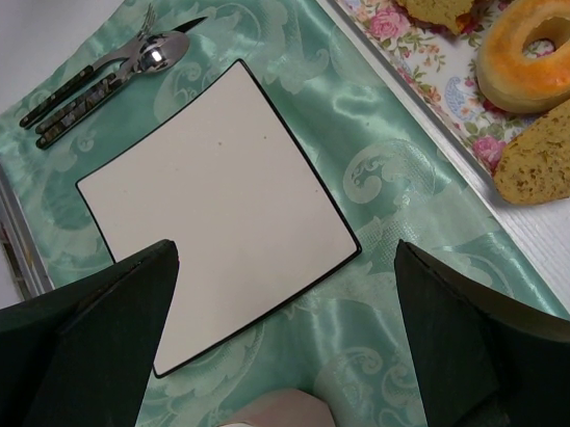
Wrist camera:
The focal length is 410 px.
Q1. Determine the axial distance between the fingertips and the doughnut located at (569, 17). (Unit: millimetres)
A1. Approximately 210 millimetres.

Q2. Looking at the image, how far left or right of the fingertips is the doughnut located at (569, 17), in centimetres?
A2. About 19.8 centimetres right.

